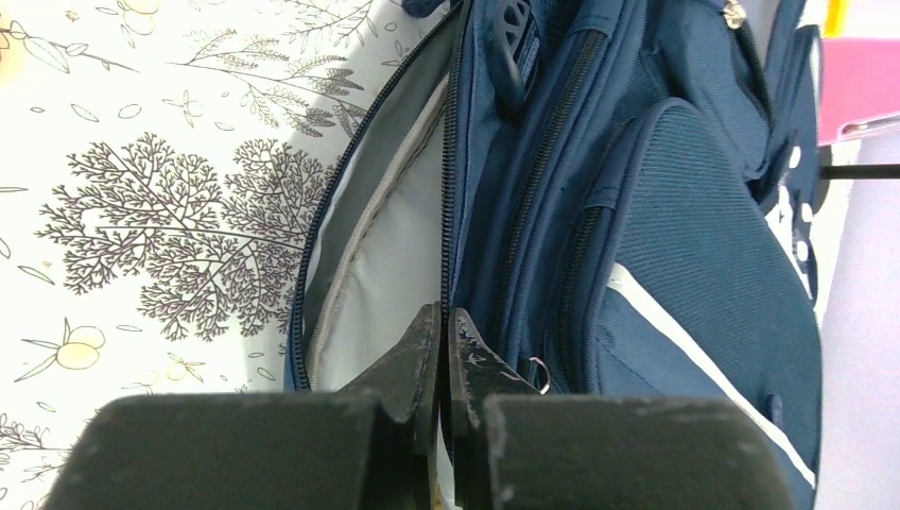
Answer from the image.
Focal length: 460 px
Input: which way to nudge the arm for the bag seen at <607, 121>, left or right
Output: Going by the photo, right.
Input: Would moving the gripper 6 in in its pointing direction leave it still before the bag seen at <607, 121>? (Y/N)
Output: N
